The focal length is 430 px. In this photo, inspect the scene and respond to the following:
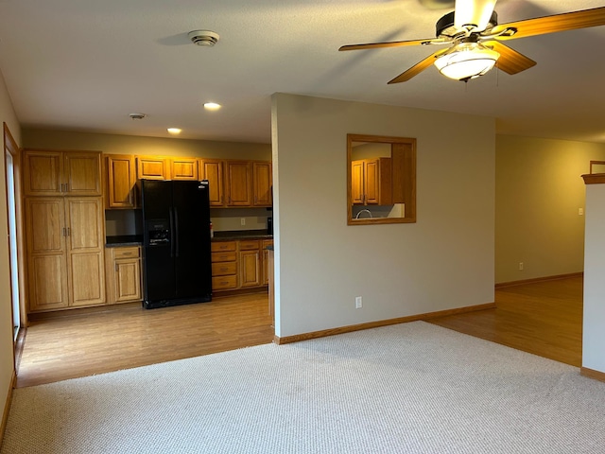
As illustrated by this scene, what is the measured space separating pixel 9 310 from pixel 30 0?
7.45 feet

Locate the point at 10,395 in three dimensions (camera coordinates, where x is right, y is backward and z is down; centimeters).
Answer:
(-203, -298, 117)

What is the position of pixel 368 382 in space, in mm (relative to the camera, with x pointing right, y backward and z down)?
(480, -3123, 1135)

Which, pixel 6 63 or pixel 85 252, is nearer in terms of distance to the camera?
pixel 6 63

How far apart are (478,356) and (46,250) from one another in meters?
4.95

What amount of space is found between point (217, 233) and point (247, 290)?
1058mm

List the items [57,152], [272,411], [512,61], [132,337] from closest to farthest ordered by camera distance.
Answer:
[512,61]
[272,411]
[132,337]
[57,152]

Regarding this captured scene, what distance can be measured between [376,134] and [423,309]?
2035mm

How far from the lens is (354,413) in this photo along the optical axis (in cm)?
265

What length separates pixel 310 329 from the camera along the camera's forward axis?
164 inches

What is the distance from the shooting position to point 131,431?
250 cm

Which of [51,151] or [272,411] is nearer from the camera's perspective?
[272,411]

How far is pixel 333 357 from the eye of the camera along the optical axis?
11.9 feet

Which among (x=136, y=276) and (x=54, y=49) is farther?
(x=136, y=276)

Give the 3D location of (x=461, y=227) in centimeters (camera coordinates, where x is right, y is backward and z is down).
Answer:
(190, -509, 1)

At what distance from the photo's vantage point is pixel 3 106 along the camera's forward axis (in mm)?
3283

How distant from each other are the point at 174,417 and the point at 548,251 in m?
6.83

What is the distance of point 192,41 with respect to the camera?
2590mm

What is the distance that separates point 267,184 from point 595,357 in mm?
4935

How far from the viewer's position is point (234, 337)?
4.35 metres

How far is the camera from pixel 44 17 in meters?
2.26

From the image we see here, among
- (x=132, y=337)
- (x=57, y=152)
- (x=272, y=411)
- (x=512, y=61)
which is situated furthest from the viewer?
(x=57, y=152)

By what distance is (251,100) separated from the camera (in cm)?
418
